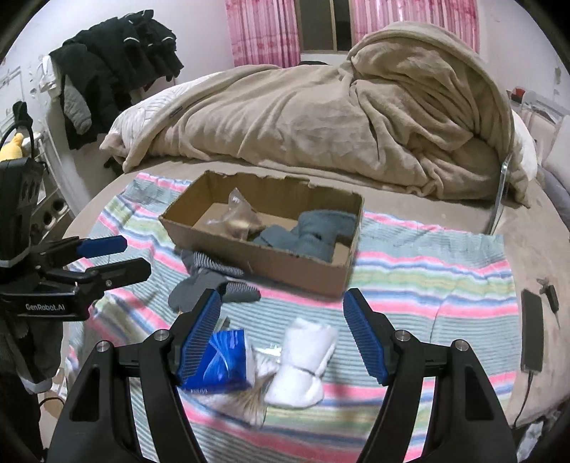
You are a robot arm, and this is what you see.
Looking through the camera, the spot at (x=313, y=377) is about 16.1 centimetres away.
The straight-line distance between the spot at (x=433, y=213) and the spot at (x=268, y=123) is 40.9 centimetres.
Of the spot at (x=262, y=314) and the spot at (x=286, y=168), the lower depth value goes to the spot at (x=262, y=314).
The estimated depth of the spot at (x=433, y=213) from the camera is 37.0 centimetres.
